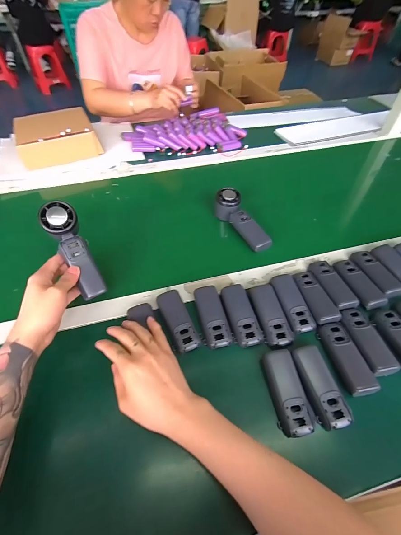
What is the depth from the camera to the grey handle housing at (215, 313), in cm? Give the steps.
Opposite edges: (203, 287), (222, 347)
Real size across the view ≈ 10.5 cm
Size in pixels = √((222 − 203)² + (347 − 287)²) = 63 px
Focal length ≈ 260 px
Distance = focal length × real size / size in pixels = 260 × 10.5 / 63 = 43.3 cm
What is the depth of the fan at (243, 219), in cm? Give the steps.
Opposite edges: (218, 190), (260, 251)
Real size across the view ≈ 15.6 cm
Size in pixels = √((260 − 218)² + (251 − 190)²) = 74 px
Distance = focal length × real size / size in pixels = 260 × 15.6 / 74 = 54.8 cm
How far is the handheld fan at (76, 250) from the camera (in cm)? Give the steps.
Opposite edges: (49, 202), (102, 294)
Real size across the view ≈ 17.8 cm
Size in pixels = √((102 − 49)² + (294 − 202)²) = 106 px
Distance = focal length × real size / size in pixels = 260 × 17.8 / 106 = 43.7 cm
